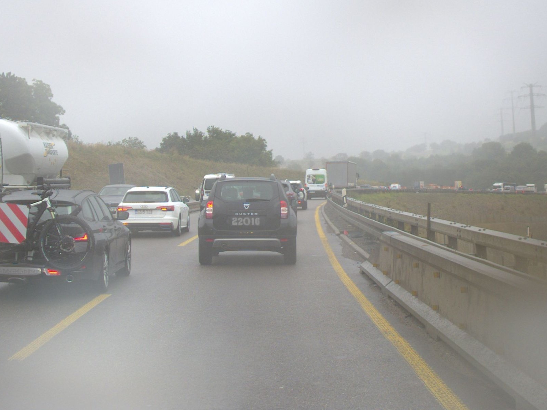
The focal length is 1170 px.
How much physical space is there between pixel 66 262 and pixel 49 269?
23 cm

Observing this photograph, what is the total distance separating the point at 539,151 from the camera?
16641 mm

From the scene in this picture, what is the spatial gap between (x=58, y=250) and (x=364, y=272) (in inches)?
185

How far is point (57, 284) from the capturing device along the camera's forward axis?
46.8ft

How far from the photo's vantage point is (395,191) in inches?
664

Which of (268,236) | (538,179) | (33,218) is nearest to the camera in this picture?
(33,218)

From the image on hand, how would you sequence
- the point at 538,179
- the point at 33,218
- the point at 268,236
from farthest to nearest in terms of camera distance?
the point at 268,236 > the point at 538,179 > the point at 33,218

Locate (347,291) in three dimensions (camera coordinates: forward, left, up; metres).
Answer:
(16.96, -1.06, -1.24)

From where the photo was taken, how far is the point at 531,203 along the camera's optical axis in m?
16.7

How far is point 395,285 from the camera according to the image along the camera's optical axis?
54.9 ft

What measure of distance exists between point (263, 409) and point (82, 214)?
7.03 m

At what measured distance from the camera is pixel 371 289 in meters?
16.9

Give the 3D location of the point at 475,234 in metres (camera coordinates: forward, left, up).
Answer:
(16.80, -2.88, -0.42)

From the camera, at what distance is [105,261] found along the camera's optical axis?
1434cm

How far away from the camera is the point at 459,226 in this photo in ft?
55.3

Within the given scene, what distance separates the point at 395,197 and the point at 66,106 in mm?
5166

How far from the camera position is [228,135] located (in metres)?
20.4

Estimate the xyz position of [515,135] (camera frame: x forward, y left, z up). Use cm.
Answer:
(1664, -342, 98)

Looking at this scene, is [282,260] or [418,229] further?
[282,260]

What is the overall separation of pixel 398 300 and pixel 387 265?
235 cm

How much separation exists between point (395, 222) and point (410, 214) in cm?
25

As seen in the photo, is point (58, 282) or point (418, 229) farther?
point (418, 229)
